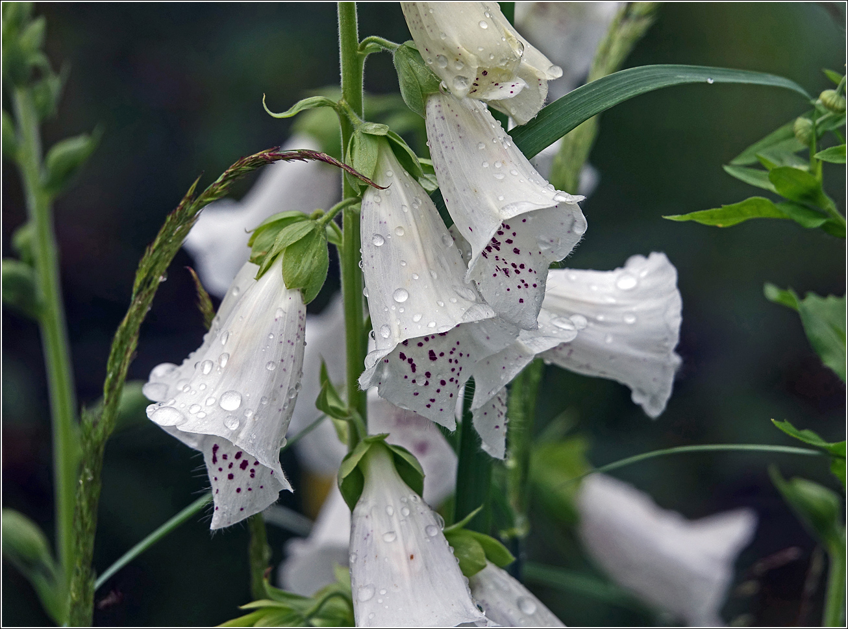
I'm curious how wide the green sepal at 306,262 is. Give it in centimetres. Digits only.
0.9
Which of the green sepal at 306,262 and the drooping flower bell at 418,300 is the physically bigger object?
drooping flower bell
